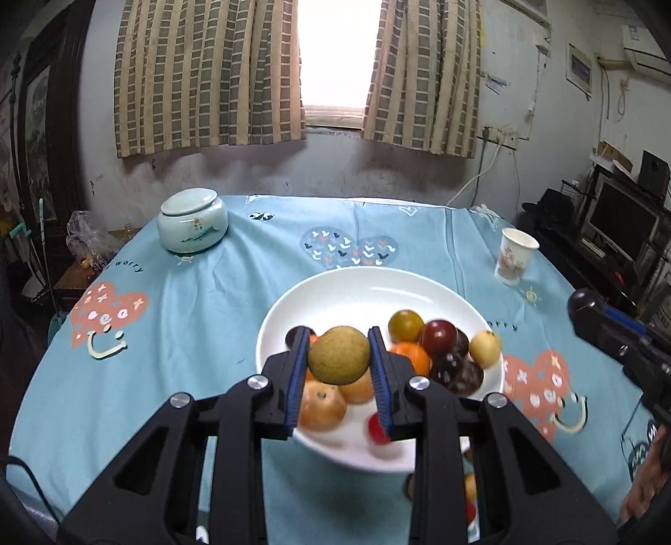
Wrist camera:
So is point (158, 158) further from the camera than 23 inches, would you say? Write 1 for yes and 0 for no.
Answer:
1
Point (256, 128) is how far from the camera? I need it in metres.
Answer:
0.790 metres
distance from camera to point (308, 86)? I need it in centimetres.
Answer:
80.8 centimetres
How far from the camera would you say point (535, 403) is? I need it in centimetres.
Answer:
20.6 centimetres
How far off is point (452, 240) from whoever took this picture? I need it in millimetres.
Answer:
498 millimetres
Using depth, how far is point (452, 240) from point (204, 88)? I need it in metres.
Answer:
0.925 metres
